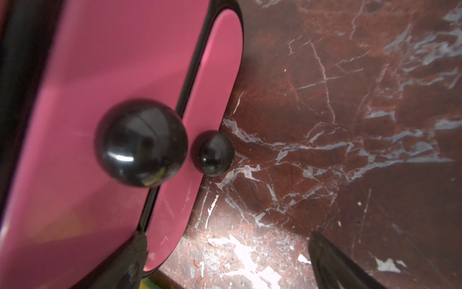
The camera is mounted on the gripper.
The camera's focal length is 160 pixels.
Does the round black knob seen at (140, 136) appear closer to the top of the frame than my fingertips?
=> Yes
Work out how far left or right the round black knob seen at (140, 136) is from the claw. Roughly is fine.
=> Left 3 centimeters
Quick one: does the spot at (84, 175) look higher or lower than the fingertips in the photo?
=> Higher
